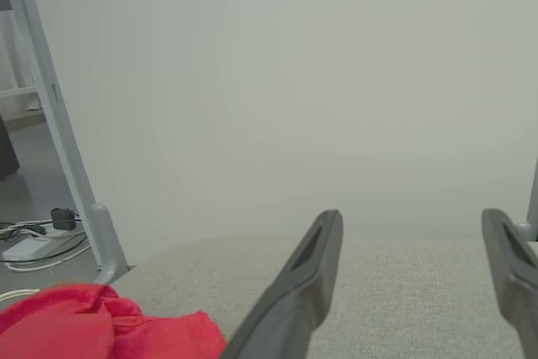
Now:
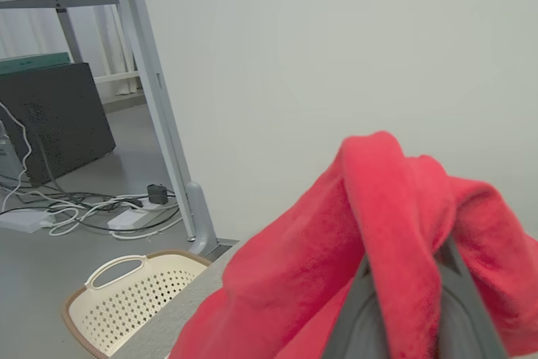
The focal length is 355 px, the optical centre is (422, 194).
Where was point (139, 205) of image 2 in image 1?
[42, 232]
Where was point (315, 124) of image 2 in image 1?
[233, 137]
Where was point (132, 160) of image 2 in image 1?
[39, 181]
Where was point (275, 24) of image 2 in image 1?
[184, 31]
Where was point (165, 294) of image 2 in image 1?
hidden
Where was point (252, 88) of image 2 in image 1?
[162, 100]
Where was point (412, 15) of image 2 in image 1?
[331, 24]
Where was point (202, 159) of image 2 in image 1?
[107, 178]
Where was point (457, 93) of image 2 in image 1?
[381, 103]
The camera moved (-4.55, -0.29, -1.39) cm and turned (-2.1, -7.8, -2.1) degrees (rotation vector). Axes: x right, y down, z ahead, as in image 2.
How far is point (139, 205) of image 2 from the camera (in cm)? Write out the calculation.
Match in image 1: (42, 232)
Lens distortion: too large to triangulate
Depth by eye: about 126.4 cm
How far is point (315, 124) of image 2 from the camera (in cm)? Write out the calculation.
Match in image 1: (233, 137)
Lens distortion: small
With the camera's turn undone = (233, 137) rotated by (2.1, 7.8, 2.1) degrees = (292, 122)
Shift in x = 292 - 315 = -23 px
Pixels from centre = 292 - 422 = -130 px
Depth = (focal length * move right - pixels from centre * move ahead) / shift = (355 * (-4.55) - (-130) * (-1.39)) / (-23) = (-1615.25 - 180.7) / (-23) = -1795.95 / (-23) = 78.1 cm
